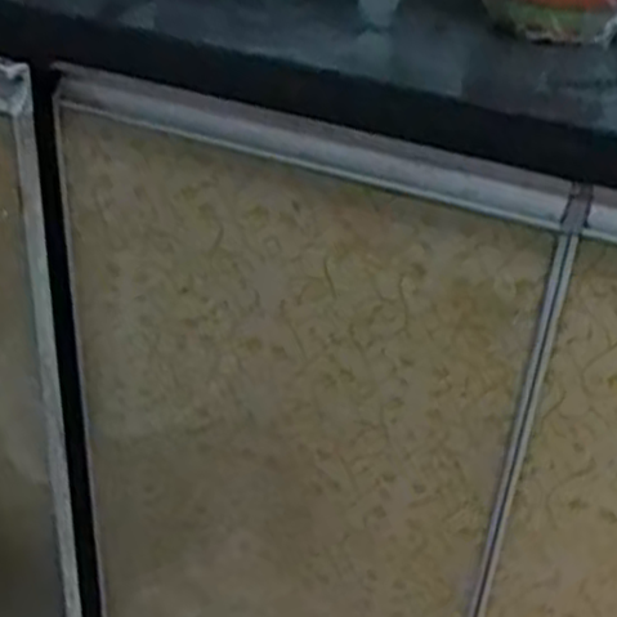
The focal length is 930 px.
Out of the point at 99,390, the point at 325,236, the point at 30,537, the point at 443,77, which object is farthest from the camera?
the point at 30,537

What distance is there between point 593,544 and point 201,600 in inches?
22.30

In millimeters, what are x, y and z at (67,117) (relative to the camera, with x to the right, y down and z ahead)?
(-197, -156, 773)

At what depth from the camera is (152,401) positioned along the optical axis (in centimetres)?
85.0

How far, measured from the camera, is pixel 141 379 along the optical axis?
2.746 ft

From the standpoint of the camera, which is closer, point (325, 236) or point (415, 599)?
point (325, 236)

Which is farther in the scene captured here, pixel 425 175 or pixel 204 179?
pixel 204 179

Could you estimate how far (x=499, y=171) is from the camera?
1.937ft

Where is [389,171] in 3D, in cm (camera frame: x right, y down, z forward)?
(5.5, -9.2, 62.4)

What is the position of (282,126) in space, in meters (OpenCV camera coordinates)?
(-0.018, -0.127, 0.656)

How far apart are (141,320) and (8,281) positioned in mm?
166

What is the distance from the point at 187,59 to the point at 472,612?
1.688 ft

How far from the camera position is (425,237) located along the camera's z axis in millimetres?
645

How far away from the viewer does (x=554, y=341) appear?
638mm

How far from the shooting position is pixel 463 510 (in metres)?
0.743

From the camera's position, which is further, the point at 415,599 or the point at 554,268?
the point at 415,599

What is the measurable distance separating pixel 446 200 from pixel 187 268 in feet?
0.788

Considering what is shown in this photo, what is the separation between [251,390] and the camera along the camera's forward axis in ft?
2.588

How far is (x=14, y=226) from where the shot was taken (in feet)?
2.753

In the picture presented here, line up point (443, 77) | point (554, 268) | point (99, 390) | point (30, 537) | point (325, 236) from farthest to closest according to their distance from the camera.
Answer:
point (30, 537) > point (99, 390) > point (443, 77) > point (325, 236) > point (554, 268)

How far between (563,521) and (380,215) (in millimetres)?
279

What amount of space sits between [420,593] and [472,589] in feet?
0.183

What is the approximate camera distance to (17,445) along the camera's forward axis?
0.986 meters
